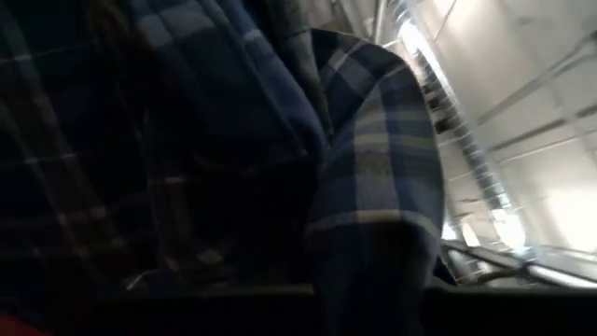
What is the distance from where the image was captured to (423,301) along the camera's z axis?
0.137ft

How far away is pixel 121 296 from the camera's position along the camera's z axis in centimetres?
3.5

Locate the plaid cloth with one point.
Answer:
(374,168)

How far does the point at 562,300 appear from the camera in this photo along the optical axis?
35 mm

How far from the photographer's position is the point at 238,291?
3.5cm

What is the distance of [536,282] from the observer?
7.729ft
